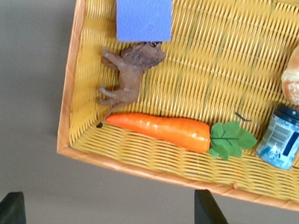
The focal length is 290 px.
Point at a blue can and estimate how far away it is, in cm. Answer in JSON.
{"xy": [286, 135], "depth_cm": 36.3}
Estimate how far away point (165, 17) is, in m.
0.307
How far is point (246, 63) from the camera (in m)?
0.383
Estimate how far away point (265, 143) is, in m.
0.380
